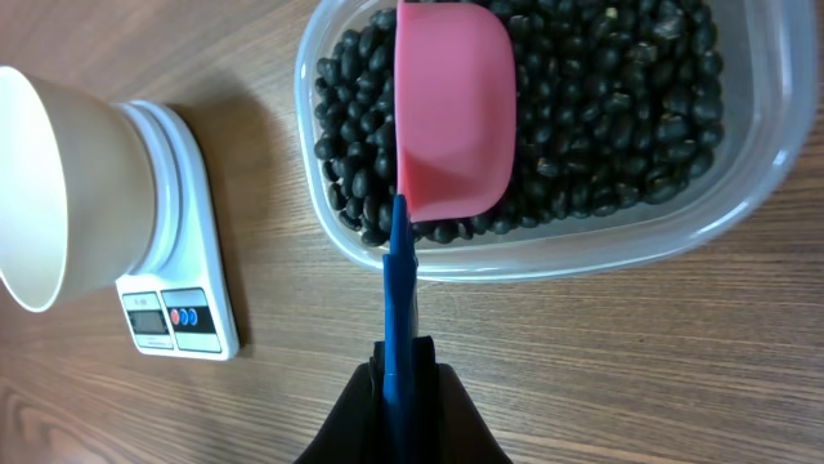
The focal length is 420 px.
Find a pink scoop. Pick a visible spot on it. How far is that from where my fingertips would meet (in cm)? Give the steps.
Where the fingertips would meet: pixel (406, 384), depth ≈ 9.5 cm
Pink scoop: pixel (456, 90), depth ≈ 12.1 cm
Ahead = object depth - fingertip depth = 12.1 - 9.5 = 2.6 cm
Right of the fingertips ≈ 1.4 cm
Down from the fingertips ≈ -7.6 cm
Straight-line distance = √(ahead² + right² + down²) = √(2.6² + 1.4² + (-7.6)²) = 8.2 cm
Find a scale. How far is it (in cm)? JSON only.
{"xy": [173, 294], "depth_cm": 34.3}
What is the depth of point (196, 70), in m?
0.329
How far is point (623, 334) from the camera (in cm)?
18.6
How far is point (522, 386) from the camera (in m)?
0.215
